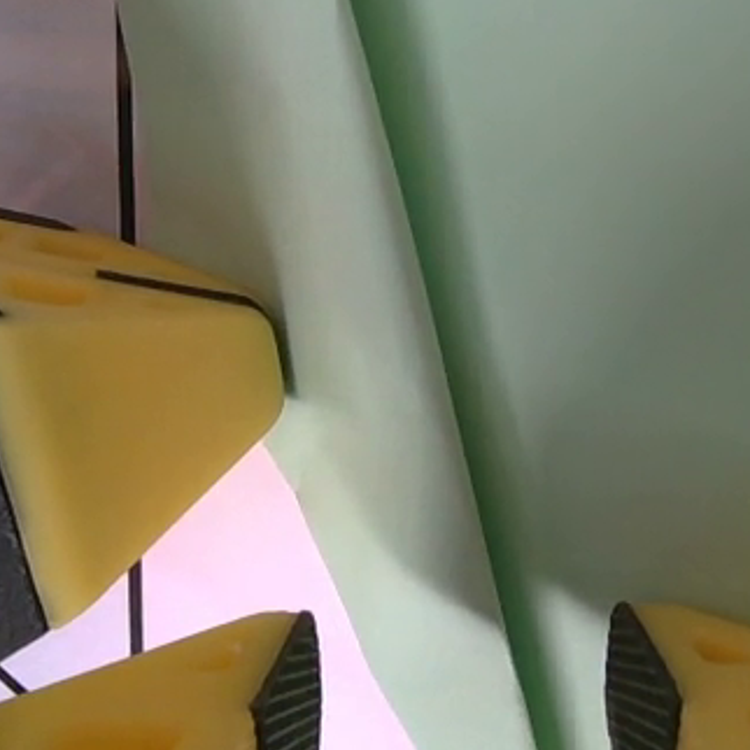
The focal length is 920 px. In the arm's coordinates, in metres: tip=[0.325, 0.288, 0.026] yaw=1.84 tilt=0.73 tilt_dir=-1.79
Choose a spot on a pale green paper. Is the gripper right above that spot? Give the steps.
Pale green paper: pixel (716, 17)
Where the gripper would land: (543, 604)
Offset right in the picture ≈ 0.020 m
Offset up in the picture ≈ 0.062 m
Picture right, in the arm's axes = (cos(yaw), sin(yaw)) = (cos(1.84), sin(1.84)) = (-0.266, 0.964)
Picture up, in the arm's axes = (-sin(yaw), cos(yaw)) = (-0.964, -0.266)
Move = offset right · picture right + offset up · picture up = 0.020 · (-0.266, 0.964) + 0.062 · (-0.964, -0.266) = (-0.065, 0.003) m
New position = tip + move = (0.325, 0.288) + (-0.065, 0.003) = (0.260, 0.291) m
Distance to move = √((-0.065)² + 0.003²) = 0.065 m
Lined up (within 0.02 m)? 0.065 ≥ 0.02, so no
